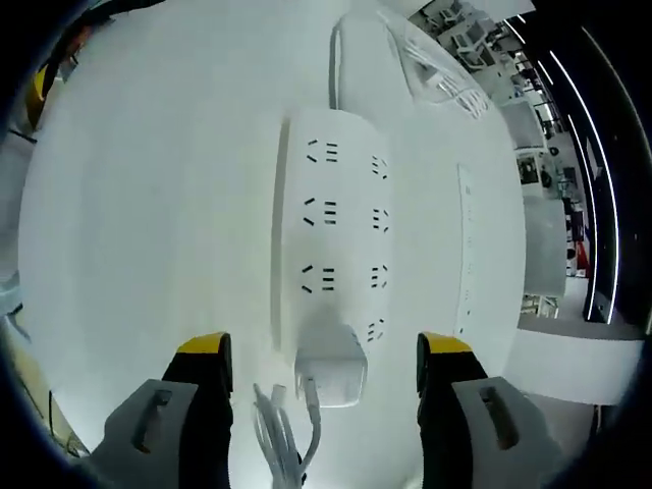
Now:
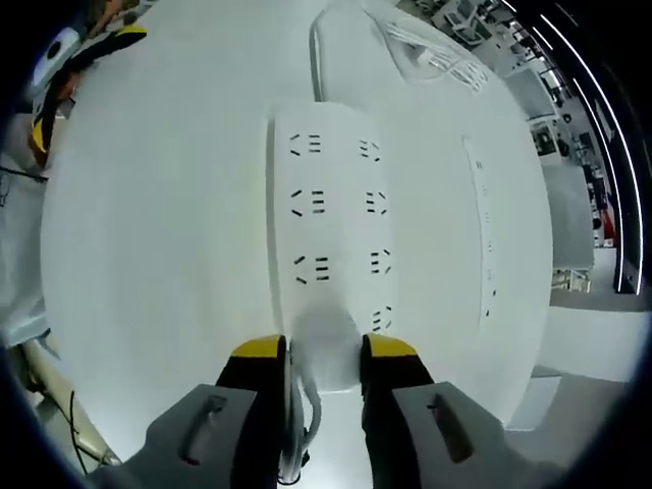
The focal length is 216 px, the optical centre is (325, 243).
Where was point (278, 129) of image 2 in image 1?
[294, 132]
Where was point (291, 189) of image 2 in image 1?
[305, 196]
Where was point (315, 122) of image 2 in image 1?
[333, 131]
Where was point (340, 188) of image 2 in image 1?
[351, 202]
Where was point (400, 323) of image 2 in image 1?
[390, 335]
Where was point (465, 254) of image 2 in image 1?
[447, 273]
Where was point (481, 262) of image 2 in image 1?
[461, 282]
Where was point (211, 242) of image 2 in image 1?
[210, 240]
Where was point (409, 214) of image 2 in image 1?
[403, 232]
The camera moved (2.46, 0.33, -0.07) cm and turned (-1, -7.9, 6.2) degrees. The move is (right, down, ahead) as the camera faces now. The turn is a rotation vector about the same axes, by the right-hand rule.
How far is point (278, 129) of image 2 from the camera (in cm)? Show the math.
Same point in image 1: (294, 132)
Lens distortion: too large to triangulate
Depth ≈ 14.4 cm
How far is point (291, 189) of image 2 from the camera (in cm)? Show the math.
Same point in image 1: (305, 196)
Lens distortion: small
Without the rotation = (305, 196) rotated by (1, 7.9, -6.2) degrees = (330, 193)
Shift in x = 330 − 291 = 39 px
Pixels from centre = 330 − 325 = 5 px
Depth = (focal length × move right − pixels from centre × move ahead) / shift = (216 × 2.46 − 5 × (-0.07)) / 39 = (531.36 − (-0.35)) / 39 = 531.71 / 39 = 13.6 cm
